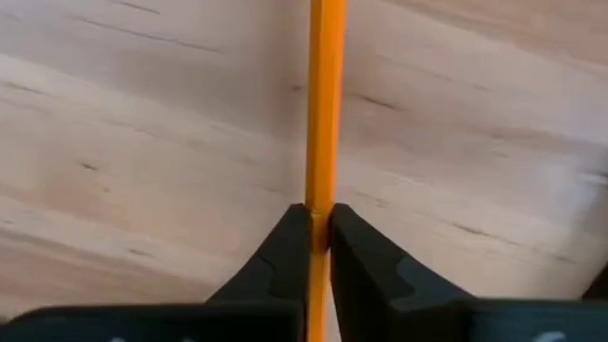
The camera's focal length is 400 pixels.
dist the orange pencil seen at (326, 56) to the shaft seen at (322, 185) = 0.032 metres
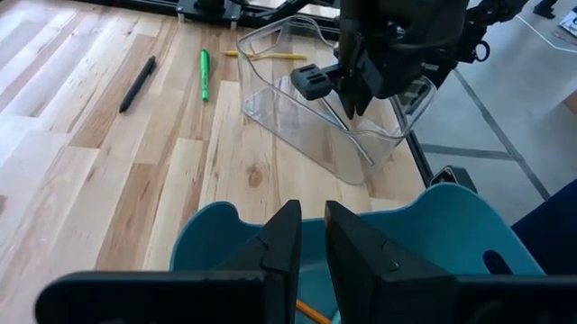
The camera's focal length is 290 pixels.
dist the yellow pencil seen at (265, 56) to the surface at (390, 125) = 0.277 metres
